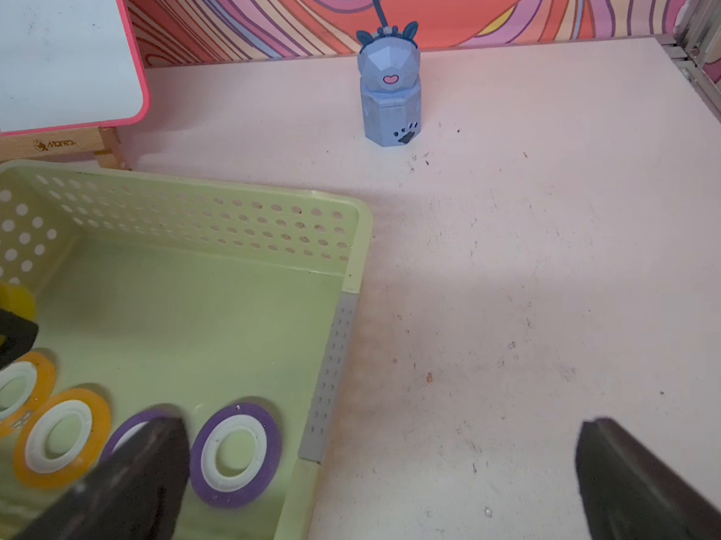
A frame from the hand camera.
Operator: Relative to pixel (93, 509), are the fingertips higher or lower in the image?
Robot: Higher.
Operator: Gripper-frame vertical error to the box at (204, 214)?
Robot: 5.4 cm down.
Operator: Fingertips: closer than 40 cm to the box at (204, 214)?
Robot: Yes.
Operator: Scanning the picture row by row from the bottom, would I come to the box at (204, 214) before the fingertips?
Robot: No.
